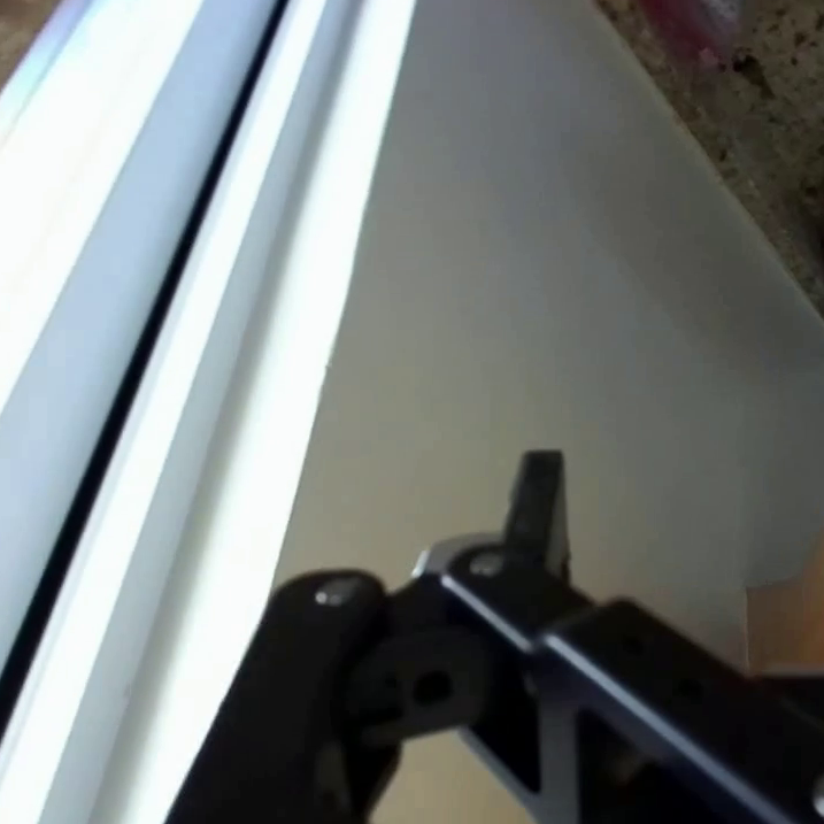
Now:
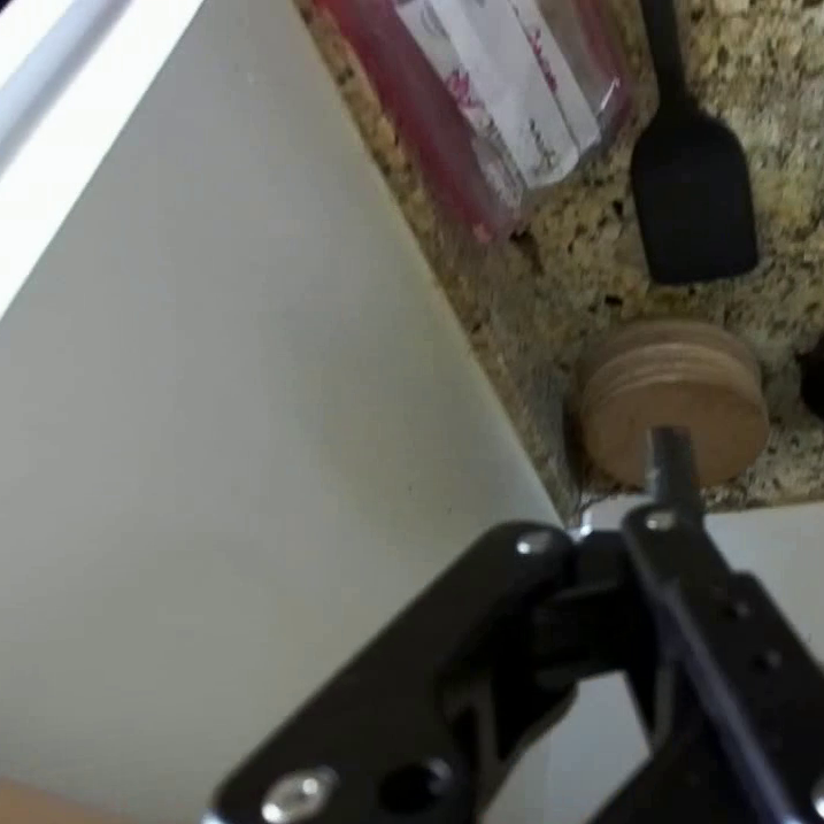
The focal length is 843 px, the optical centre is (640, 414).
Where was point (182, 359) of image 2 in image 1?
[501, 175]
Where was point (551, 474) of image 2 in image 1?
[820, 294]
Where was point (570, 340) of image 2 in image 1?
[812, 161]
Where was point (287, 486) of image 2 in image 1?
[600, 283]
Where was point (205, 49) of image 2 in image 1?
out of view
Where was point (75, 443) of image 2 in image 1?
[450, 232]
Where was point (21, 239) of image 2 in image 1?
[377, 89]
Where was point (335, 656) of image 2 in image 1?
[668, 425]
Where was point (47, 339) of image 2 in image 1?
[414, 155]
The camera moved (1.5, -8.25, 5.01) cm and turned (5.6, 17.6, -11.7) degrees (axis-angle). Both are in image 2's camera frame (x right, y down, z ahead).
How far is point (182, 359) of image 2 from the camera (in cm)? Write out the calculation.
Match in image 1: (501, 175)
Lens distortion: small
With the camera's turn undone = (501, 175) rotated by (-5.6, -17.6, 11.7) degrees = (270, 191)
Disparity in y = 191 − 359 = -168 px
Pixels from centre = 191 − 414 = -223 px
Depth = (focal length × move down − pixels from centre × move ahead) / disparity = (843 × (-8.25) − (-223) × 5.01) / (-168) = (-6954.75 − (-1117.23)) / (-168) = -5837.52 / (-168) = 34.7 cm
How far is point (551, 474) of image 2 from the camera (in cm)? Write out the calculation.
Match in image 1: (820, 294)
Lens distortion: small
With the camera's turn undone = (820, 294) rotated by (-5.6, -17.6, 11.7) degrees = (571, 391)
Disparity in y = 391 − 474 = -83 px
Pixels from centre = 391 − 414 = -23 px
Depth = (focal length × move down − pixels from centre × move ahead) / disparity = (843 × (-8.25) − (-23) × 5.01) / (-83) = (-6954.75 − (-115.23)) / (-83) = -6839.52 / (-83) = 82.4 cm
